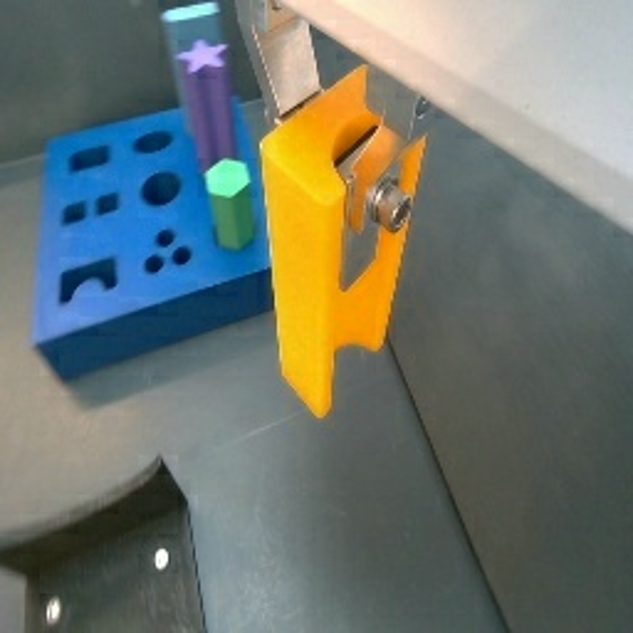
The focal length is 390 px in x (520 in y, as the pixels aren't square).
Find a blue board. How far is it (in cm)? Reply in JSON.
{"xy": [129, 263], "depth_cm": 36.6}
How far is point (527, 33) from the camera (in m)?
0.061
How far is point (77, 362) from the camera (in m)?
0.356
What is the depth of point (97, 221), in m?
0.390
